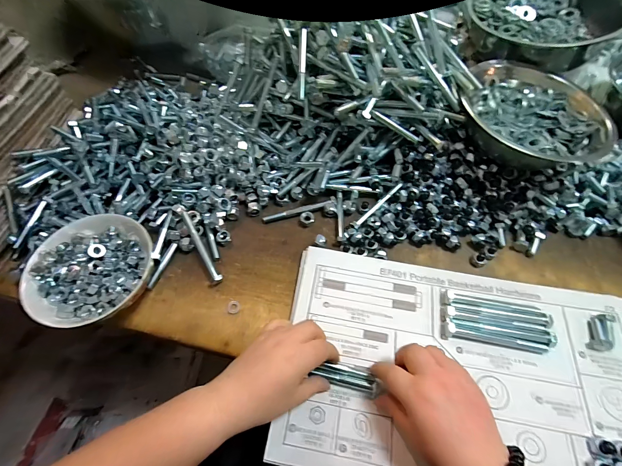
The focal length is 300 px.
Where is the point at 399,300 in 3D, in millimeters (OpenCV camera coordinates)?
(106, 80, 358)

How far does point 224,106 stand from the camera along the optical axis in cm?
47.1

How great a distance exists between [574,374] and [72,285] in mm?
547

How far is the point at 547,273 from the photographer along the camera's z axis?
1.246 ft

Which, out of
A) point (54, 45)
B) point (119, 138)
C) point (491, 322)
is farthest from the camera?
point (54, 45)

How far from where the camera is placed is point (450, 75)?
396 mm

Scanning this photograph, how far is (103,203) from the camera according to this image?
417 mm

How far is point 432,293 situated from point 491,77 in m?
0.313

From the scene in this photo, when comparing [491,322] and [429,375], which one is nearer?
[429,375]

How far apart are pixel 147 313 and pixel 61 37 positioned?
2.181ft

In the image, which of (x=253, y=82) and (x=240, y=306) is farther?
(x=253, y=82)

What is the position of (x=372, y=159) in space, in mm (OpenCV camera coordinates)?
(89, -106, 431)

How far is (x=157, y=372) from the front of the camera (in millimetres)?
979

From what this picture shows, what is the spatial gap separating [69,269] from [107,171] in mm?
165

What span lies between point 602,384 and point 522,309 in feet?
0.315

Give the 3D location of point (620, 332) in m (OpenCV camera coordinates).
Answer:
(0.340, 0.109, 0.330)

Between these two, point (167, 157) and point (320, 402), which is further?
point (167, 157)

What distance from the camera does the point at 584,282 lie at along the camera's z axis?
1.226 ft

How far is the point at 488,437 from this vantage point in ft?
0.764

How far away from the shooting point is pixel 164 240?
40.0 cm

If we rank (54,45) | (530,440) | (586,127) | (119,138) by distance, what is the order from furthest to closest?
(54,45) > (119,138) > (586,127) > (530,440)

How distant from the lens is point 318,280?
1.206 ft

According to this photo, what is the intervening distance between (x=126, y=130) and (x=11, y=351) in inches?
25.03
